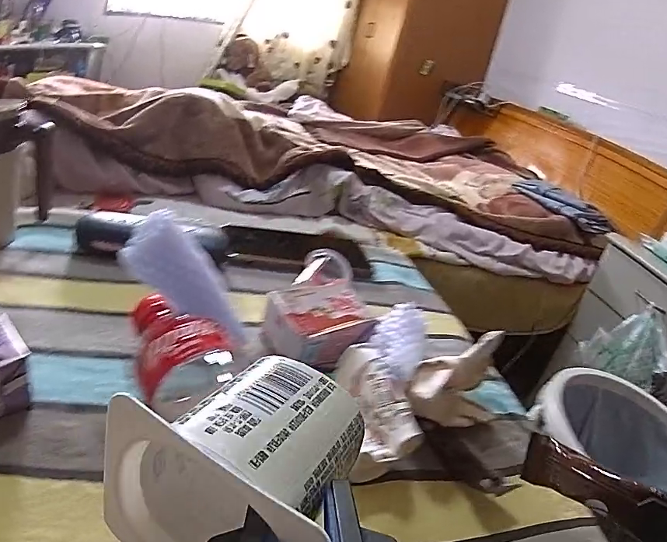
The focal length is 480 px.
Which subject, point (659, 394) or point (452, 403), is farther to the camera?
point (659, 394)

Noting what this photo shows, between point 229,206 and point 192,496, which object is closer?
point 192,496

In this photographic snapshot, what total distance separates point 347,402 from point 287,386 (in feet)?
0.067

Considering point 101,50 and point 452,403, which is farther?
point 101,50

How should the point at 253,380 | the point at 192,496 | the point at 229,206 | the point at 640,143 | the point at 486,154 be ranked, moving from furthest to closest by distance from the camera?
the point at 486,154, the point at 640,143, the point at 229,206, the point at 253,380, the point at 192,496

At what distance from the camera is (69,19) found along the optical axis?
2209 millimetres

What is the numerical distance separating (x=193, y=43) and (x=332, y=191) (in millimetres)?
2216

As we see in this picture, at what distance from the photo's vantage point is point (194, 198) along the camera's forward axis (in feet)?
3.067

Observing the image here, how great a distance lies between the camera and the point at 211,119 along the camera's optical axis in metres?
1.017

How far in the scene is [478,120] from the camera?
226.7cm

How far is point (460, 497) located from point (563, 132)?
187.5 cm

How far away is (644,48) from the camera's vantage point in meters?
1.475

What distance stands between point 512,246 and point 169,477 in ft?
3.788

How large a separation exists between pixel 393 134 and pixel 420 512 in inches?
73.97

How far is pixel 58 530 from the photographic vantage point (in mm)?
168

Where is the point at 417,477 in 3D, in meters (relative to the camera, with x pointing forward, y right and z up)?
(0.264, 0.052, -0.122)

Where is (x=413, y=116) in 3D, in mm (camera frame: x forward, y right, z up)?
(2411, 421, 825)

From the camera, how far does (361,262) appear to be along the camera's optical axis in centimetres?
52.3

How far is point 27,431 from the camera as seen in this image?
0.212 m

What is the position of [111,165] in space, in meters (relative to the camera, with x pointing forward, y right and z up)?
(0.836, -0.415, 0.219)

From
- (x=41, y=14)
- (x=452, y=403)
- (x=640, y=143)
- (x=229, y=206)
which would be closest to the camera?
(x=452, y=403)

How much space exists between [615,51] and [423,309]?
6.150ft

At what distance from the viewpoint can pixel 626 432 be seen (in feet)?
1.508
